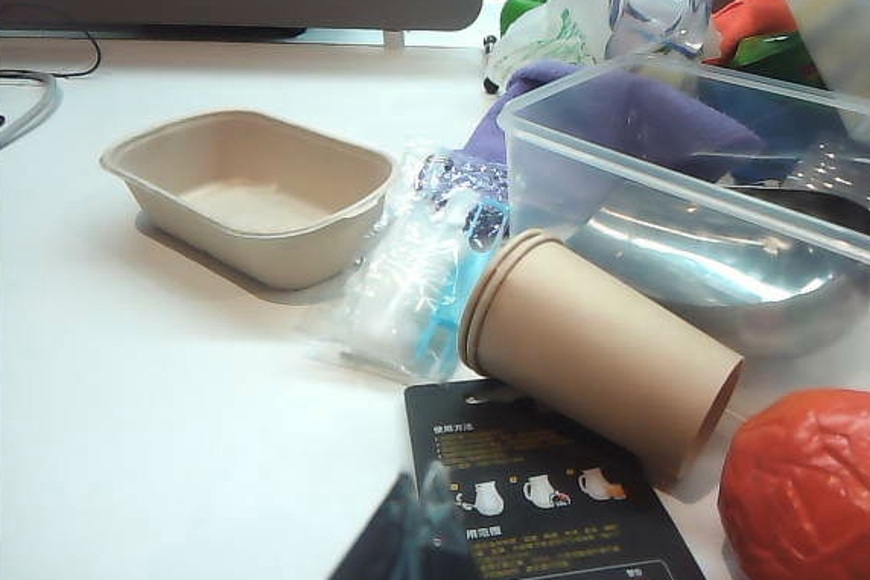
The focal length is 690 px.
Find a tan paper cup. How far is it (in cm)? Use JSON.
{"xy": [554, 328], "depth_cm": 27.2}
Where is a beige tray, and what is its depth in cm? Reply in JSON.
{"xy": [280, 198], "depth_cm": 47.7}
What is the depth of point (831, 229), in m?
0.234
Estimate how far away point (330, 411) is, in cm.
31.0
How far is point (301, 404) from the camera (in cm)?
31.4
